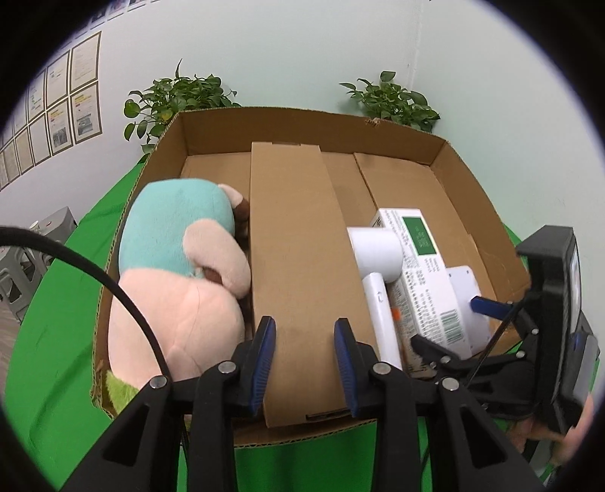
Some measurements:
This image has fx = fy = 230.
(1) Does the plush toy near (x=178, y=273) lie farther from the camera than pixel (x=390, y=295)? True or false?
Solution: False.
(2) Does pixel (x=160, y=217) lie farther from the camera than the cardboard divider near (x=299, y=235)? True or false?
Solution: False.
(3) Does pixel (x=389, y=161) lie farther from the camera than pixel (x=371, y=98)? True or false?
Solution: False.
